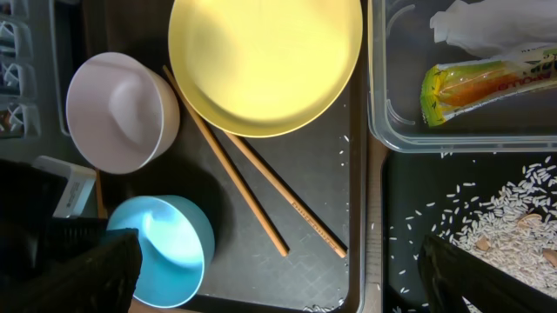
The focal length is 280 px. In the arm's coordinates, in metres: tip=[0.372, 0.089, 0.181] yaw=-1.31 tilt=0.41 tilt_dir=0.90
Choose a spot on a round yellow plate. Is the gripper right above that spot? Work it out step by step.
Round yellow plate: at (264, 52)
Going straight down, the gripper lands at: (326, 172)
Error right in the image ≈ -0.062 m
Error up in the image ≈ 0.116 m
Image right, in the arm's axes = (cos(yaw), sin(yaw)) = (cos(-1.31), sin(-1.31)) = (0.258, -0.966)
Image up, in the arm's axes = (-sin(yaw), cos(yaw)) = (0.966, 0.258)
Move = error right × image right + error up × image up = -0.062 × (0.258, -0.966) + 0.116 × (0.966, 0.258) = (0.096, 0.090) m
New position = tip + move = (0.372, 0.089) + (0.096, 0.090) = (0.468, 0.179) m
Distance to move = √(0.096² + 0.090²) = 0.132 m
Lined up (within 0.02 m)? 0.132 ≥ 0.02, so no
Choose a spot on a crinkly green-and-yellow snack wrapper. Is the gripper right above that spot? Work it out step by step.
Crinkly green-and-yellow snack wrapper: at (465, 85)
Going straight down, the gripper lands at: (326, 172)
Error right in the image ≈ 0.107 m
Error up in the image ≈ 0.077 m
Image right, in the arm's axes = (cos(yaw), sin(yaw)) = (cos(-1.31), sin(-1.31)) = (0.258, -0.966)
Image up, in the arm's axes = (-sin(yaw), cos(yaw)) = (0.966, 0.258)
Move = error right × image right + error up × image up = 0.107 × (0.258, -0.966) + 0.077 × (0.966, 0.258) = (0.102, -0.083) m
New position = tip + move = (0.372, 0.089) + (0.102, -0.083) = (0.474, 0.006) m
Distance to move = √(0.102² + (-0.083)²) = 0.132 m
Lined up (within 0.02 m)? 0.132 ≥ 0.02, so no
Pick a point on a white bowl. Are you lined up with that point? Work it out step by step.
White bowl: at (123, 111)
Going straight down, the gripper lands at: (326, 172)
Error right in the image ≈ -0.234 m
Error up in the image ≈ 0.060 m
Image right, in the arm's axes = (cos(yaw), sin(yaw)) = (cos(-1.31), sin(-1.31)) = (0.258, -0.966)
Image up, in the arm's axes = (-sin(yaw), cos(yaw)) = (0.966, 0.258)
Move = error right × image right + error up × image up = -0.234 × (0.258, -0.966) + 0.060 × (0.966, 0.258) = (-0.002, 0.242) m
New position = tip + move = (0.372, 0.089) + (-0.002, 0.242) = (0.370, 0.331) m
Distance to move = √((-0.002)² + 0.242²) = 0.242 m
Lined up (within 0.02 m)? 0.242 ≥ 0.02, so no
